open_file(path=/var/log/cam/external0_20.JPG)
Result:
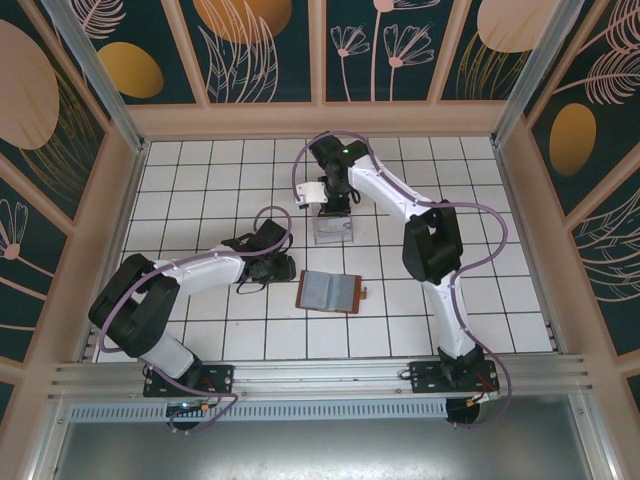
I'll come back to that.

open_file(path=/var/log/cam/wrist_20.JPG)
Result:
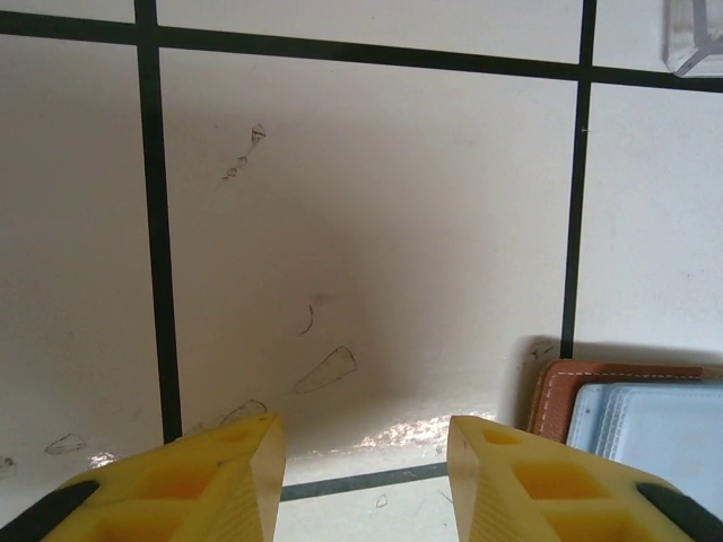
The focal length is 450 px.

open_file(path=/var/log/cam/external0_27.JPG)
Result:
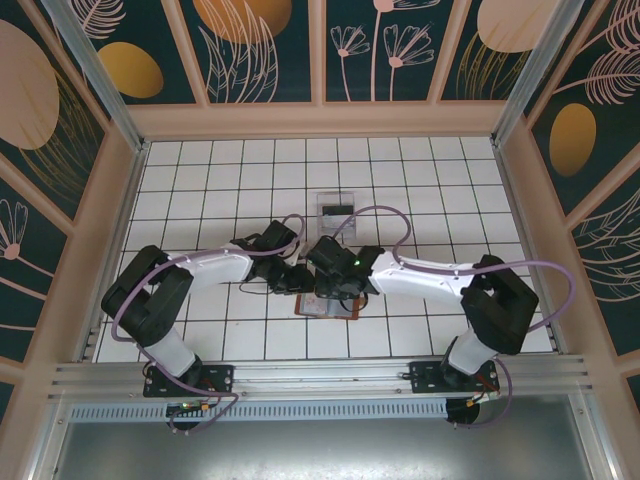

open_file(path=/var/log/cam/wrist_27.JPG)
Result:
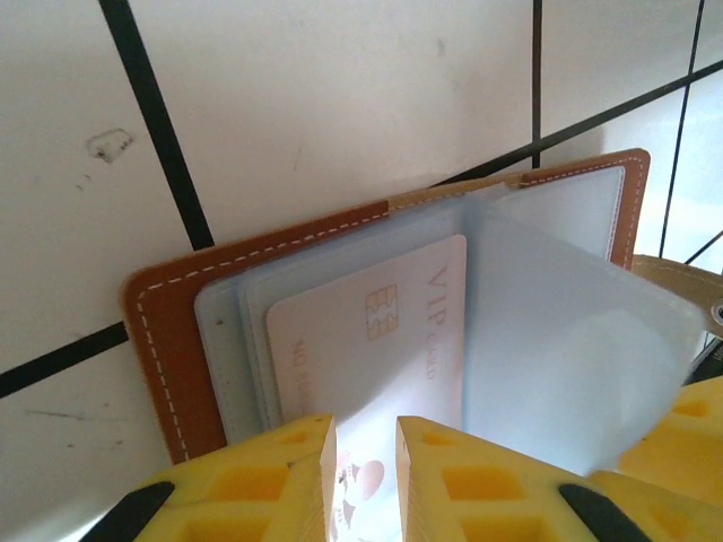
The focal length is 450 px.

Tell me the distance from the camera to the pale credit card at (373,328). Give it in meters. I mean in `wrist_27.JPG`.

0.095 meters

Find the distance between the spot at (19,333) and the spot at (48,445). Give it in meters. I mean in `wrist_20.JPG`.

0.024 meters

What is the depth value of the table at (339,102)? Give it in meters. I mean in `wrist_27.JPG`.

0.090 meters

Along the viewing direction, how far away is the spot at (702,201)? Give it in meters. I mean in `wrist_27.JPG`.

0.226 meters

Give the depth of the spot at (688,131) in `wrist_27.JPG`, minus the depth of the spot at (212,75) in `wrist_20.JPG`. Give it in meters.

0.102 meters

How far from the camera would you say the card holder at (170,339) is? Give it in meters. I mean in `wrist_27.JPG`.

0.078 meters

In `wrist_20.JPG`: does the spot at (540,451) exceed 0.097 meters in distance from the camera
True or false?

False

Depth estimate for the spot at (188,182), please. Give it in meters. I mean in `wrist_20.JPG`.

0.091 meters

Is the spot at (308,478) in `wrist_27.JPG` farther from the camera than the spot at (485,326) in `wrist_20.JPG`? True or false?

False

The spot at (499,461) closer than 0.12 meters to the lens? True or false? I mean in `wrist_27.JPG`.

True

